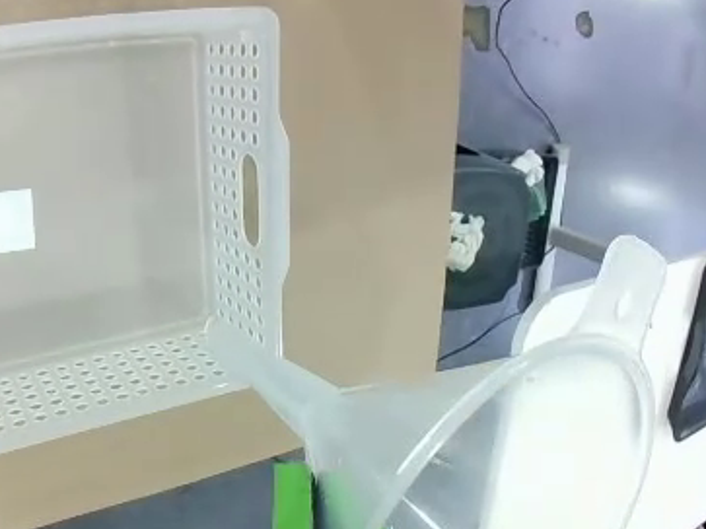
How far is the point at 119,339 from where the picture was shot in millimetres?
428

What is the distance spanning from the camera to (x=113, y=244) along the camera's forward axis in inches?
16.07

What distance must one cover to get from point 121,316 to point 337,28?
0.236 m

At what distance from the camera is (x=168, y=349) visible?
0.430 meters

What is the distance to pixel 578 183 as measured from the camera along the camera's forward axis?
199.1 cm

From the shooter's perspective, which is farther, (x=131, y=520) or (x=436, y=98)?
(x=131, y=520)

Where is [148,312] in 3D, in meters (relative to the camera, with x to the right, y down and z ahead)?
(-0.130, 0.029, 0.435)

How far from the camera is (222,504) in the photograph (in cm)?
158.4

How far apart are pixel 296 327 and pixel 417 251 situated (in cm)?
11.7

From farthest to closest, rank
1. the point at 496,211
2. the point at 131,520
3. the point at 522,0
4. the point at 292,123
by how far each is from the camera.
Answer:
the point at 522,0 → the point at 131,520 → the point at 496,211 → the point at 292,123

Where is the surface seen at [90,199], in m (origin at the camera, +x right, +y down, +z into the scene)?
(-0.153, -0.041, 0.392)

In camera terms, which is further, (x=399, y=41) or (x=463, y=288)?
(x=463, y=288)

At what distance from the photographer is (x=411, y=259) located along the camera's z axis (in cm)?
55.3

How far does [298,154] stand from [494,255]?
0.856 meters

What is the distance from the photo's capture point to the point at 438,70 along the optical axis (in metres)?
0.516

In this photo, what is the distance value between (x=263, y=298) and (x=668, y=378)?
692mm

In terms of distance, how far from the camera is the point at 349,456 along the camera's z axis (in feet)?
0.434

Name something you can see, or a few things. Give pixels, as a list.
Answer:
- translucent funnel (489, 465)
